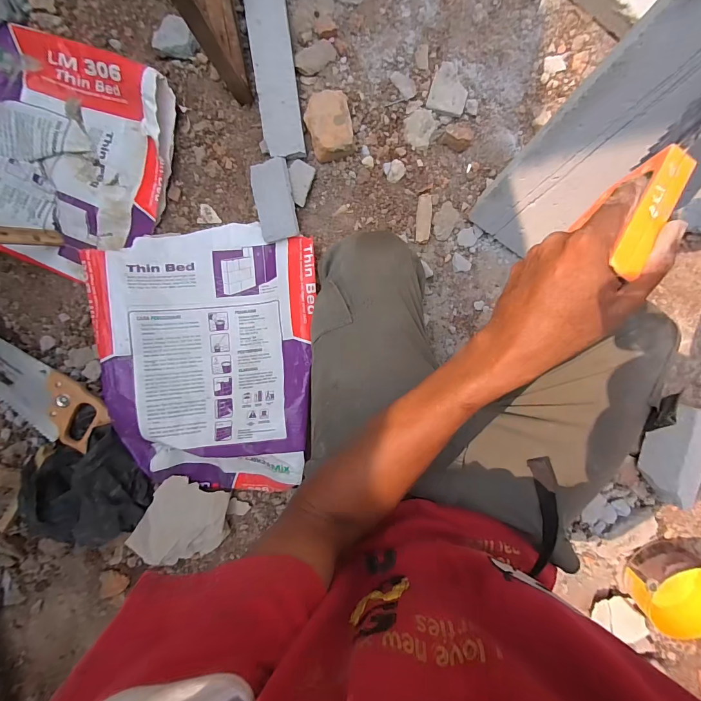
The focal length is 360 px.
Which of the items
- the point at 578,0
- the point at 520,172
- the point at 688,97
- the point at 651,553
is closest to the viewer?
the point at 688,97

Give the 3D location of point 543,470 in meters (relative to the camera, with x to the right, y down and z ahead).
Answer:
(0.233, 0.144, 0.434)

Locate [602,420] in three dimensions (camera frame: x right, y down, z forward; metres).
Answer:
(0.316, 0.087, 0.446)

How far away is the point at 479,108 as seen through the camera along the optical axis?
70.1 cm

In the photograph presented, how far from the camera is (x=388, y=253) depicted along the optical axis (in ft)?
1.567

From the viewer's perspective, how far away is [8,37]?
0.661 m

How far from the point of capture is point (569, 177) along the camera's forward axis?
50.9 cm

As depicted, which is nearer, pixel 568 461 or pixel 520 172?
pixel 568 461

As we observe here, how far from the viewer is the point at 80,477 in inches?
26.92

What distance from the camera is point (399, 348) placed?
0.468 m

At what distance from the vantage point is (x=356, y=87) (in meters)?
0.691

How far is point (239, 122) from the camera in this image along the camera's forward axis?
2.304 ft

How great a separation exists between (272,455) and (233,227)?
0.454 m

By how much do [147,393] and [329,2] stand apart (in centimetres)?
81.4

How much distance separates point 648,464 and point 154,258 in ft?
3.454

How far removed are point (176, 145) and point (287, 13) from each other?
1.040 feet

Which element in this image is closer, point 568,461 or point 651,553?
point 568,461

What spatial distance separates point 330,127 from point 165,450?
2.284 feet

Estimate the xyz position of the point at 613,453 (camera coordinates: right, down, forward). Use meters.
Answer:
(0.332, 0.129, 0.450)

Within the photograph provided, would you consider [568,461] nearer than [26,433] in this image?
Yes

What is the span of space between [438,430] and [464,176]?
61.8cm

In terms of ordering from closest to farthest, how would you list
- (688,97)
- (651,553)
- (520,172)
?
(688,97)
(520,172)
(651,553)

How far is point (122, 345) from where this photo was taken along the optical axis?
2.208ft
